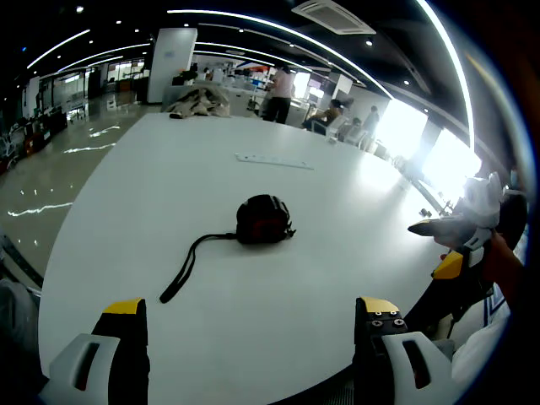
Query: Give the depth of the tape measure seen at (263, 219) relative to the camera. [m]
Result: 0.277 m
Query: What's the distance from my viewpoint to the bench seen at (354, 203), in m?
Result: 0.542 m
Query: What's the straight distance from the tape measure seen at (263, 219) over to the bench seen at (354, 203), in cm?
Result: 41.6 cm
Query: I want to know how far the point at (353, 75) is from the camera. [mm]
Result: 4146 mm
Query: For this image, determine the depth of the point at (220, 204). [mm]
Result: 368 mm
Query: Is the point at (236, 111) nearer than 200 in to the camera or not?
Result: yes
